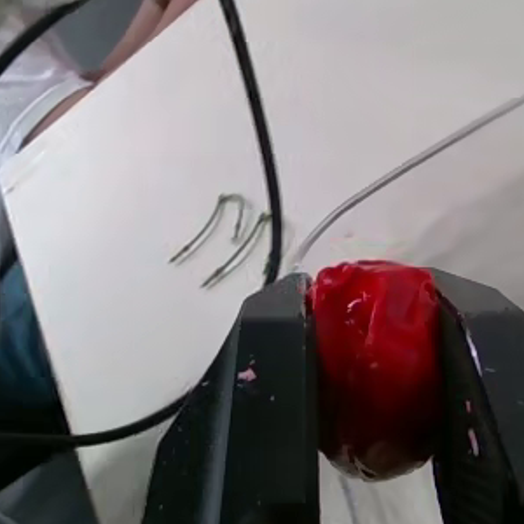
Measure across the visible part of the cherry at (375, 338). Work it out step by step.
Physical span ≈ 2.6 cm
Opposite edges: (374, 260), (379, 479)
Span in the image = √((379 - 374)² + (479 - 260)²) = 219 px
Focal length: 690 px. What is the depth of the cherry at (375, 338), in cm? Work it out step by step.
Depth = focal length · physical span / span in the image = 690 · 2.6 / 219 = 8.2 cm
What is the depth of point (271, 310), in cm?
8.1
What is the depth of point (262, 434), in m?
0.062
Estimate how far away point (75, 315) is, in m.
0.414
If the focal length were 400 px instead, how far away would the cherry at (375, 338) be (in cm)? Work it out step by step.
Depth = focal length · physical span / span in the image = 400 · 2.6 / 219 = 4.7 cm
